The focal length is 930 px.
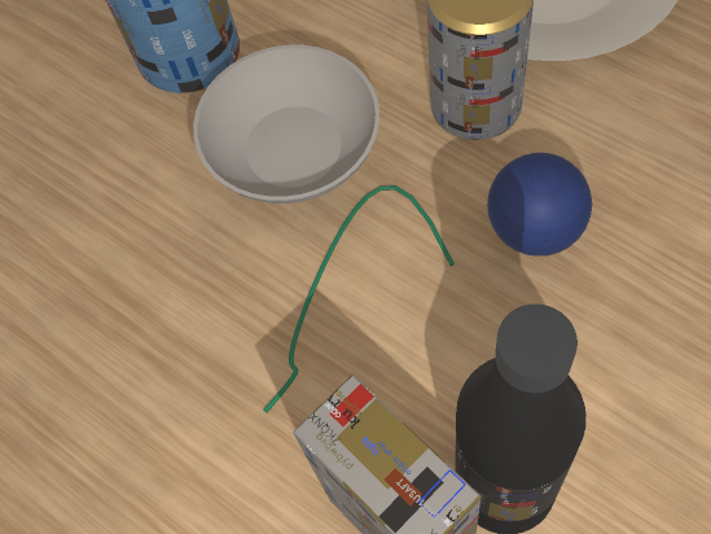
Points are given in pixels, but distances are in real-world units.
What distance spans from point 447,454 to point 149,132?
32.2 cm

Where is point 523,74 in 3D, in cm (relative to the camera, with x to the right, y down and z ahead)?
(11.3, -12.9, 62.2)

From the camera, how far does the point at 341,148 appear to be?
2.182 feet

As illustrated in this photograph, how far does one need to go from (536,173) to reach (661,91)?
0.162m

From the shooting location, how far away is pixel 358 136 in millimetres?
657

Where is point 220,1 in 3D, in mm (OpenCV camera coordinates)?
(-94, -185, 655)

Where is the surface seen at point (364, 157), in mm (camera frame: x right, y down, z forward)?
(6, -73, 621)

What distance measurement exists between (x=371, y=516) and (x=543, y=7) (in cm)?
44.0

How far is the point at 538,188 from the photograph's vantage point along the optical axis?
566 mm

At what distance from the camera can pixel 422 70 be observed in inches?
27.32

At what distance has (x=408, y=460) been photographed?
0.416 m

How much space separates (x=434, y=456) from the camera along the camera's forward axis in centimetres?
41.6

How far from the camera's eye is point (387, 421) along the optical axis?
0.425 meters

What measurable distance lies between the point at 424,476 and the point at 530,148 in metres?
0.314

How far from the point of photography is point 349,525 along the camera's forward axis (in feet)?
1.816

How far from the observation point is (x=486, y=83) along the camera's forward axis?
59.9 centimetres
